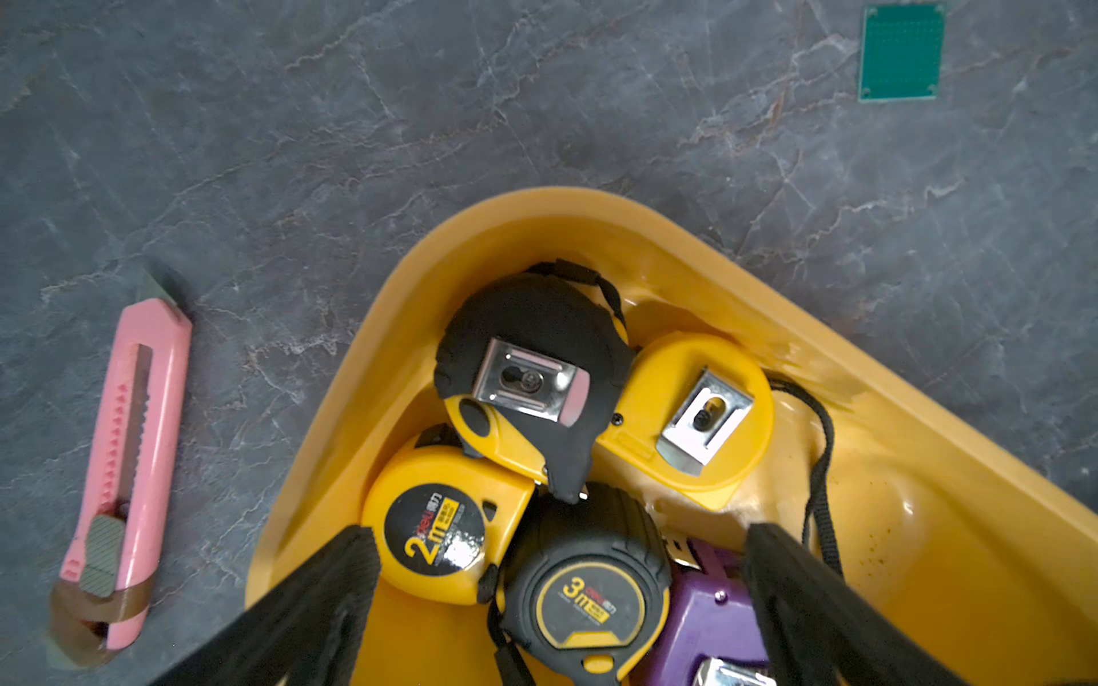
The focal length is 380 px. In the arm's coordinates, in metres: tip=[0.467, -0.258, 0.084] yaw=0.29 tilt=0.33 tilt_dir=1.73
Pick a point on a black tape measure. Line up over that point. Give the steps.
Black tape measure: pixel (581, 598)
Where the gripper would land: (547, 483)
Error right in the picture ≈ 0.011 m
Error up in the picture ≈ -0.042 m
Picture right, in the arm's axes = (cos(yaw), sin(yaw)) = (cos(0.29), sin(0.29)) = (0.958, 0.286)
Picture up, in the arm's axes = (-sin(yaw), cos(yaw)) = (-0.286, 0.958)
Move = error right × picture right + error up × picture up = 0.011 × (0.958, 0.286) + (-0.042) × (-0.286, 0.958) = (0.023, -0.037) m
New position = tip + move = (0.467, -0.258) + (0.023, -0.037) = (0.490, -0.295) m
Length of the move = √(0.023² + (-0.037)²) = 0.044 m
Already lined up (within 0.02 m)? 0.044 ≥ 0.02, so no
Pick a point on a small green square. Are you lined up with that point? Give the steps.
Small green square: pixel (905, 30)
Where the gripper would land: (547, 483)
Error right in the picture ≈ 0.132 m
Error up in the picture ≈ 0.145 m
Picture right, in the arm's axes = (cos(yaw), sin(yaw)) = (cos(0.29), sin(0.29)) = (0.958, 0.286)
Picture up, in the arm's axes = (-sin(yaw), cos(yaw)) = (-0.286, 0.958)
Move = error right × picture right + error up × picture up = 0.132 × (0.958, 0.286) + 0.145 × (-0.286, 0.958) = (0.085, 0.177) m
New position = tip + move = (0.467, -0.258) + (0.085, 0.177) = (0.552, -0.081) m
Length of the move = √(0.085² + 0.177²) = 0.196 m
Lined up (within 0.02 m)? 0.196 ≥ 0.02, so no
